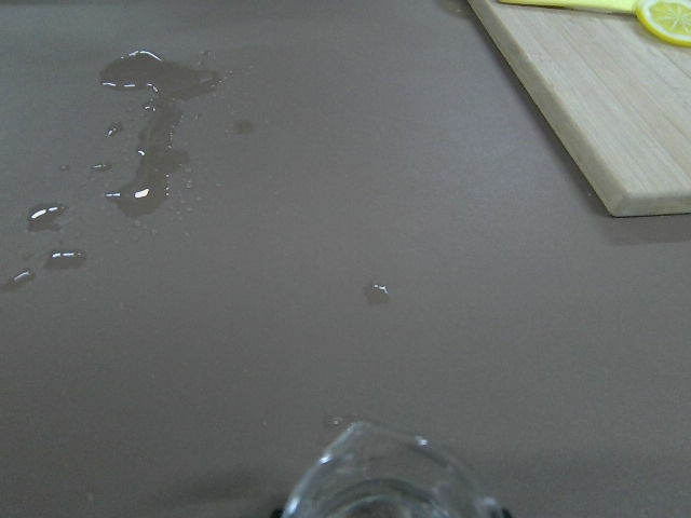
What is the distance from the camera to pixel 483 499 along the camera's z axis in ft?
0.564

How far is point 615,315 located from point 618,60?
221mm

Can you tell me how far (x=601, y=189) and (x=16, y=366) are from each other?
0.293 m

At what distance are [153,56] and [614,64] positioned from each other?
32.8cm

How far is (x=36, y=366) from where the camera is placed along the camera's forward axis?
0.643ft

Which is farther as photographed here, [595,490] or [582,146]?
[582,146]

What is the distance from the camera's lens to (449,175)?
288 mm

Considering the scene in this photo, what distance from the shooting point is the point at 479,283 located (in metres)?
0.236

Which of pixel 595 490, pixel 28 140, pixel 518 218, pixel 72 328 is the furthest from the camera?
pixel 28 140

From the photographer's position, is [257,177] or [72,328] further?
[257,177]

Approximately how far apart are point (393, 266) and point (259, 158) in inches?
4.22

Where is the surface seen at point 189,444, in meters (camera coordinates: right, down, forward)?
(-0.057, 0.067, 0.180)

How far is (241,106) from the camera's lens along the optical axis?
1.057ft

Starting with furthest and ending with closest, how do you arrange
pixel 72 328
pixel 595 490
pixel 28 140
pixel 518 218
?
pixel 28 140 → pixel 518 218 → pixel 72 328 → pixel 595 490

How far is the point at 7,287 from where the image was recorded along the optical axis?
220 millimetres

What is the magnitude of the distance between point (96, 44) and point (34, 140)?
0.387ft

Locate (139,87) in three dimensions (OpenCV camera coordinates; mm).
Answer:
(-137, -112, 330)

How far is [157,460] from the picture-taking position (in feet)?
0.576

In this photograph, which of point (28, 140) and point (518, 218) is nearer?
point (518, 218)

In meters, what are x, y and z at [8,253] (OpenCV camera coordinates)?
(-0.158, -0.002, 0.233)

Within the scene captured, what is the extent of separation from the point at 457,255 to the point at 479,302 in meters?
0.029

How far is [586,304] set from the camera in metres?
0.231

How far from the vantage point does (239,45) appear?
37.5 cm
